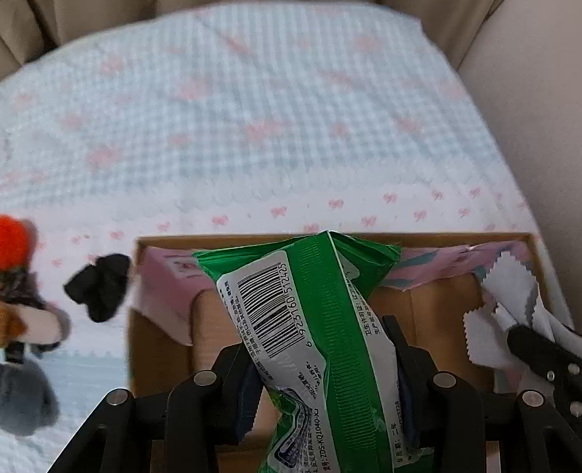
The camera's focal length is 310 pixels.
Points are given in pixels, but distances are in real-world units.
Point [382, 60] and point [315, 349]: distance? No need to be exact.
43 cm
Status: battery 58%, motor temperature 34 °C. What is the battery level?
The battery level is 58%.
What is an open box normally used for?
It is used for storing or carrying things.
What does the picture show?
A black gripper holds a shiny packet over an open box on a patterned cloth, with small objects to the left.
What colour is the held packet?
Green and white.
